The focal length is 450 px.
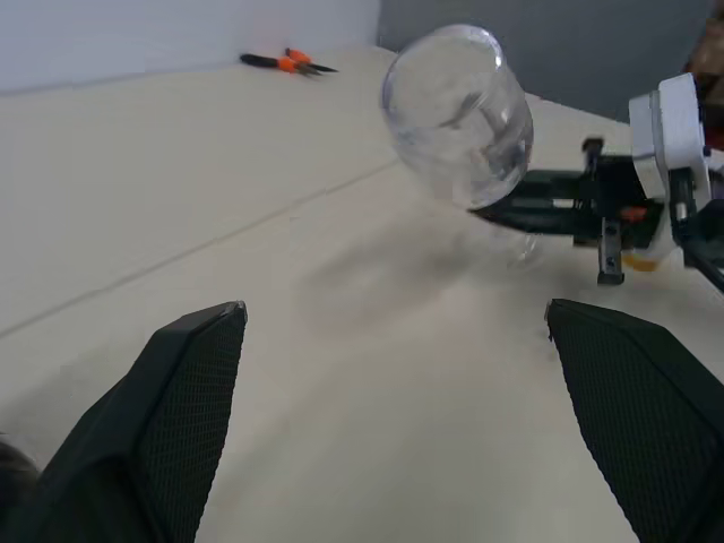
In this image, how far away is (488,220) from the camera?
317mm

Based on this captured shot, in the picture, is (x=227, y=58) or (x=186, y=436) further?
(x=227, y=58)

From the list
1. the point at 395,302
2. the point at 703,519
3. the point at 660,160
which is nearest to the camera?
the point at 703,519

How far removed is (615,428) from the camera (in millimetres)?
77

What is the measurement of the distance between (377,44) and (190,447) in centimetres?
95.0

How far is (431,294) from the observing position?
0.308 meters

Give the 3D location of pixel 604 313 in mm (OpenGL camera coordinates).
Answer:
(47, -8, -86)

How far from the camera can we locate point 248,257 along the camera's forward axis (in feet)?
1.029

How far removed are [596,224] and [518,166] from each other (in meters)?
0.072

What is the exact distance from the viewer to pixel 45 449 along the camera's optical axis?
0.196 meters

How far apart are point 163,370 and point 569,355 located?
0.257ft

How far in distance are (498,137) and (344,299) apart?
0.448 ft

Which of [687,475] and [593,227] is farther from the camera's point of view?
[593,227]

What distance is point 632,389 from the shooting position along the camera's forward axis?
0.238ft

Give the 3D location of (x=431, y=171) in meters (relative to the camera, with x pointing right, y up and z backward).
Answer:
(0.037, 0.055, -0.239)

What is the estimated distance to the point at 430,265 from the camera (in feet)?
1.090

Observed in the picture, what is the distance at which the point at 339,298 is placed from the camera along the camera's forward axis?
0.294 metres

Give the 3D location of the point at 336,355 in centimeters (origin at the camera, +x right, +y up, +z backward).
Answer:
(-1.4, -4.7, -25.6)

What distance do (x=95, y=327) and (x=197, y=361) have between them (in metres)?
0.217

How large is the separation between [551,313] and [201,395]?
0.076 metres

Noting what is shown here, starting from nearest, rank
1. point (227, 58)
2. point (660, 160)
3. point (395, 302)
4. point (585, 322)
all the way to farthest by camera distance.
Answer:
point (585, 322) < point (660, 160) < point (395, 302) < point (227, 58)

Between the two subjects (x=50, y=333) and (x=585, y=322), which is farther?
(x=50, y=333)

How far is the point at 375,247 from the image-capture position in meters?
0.342
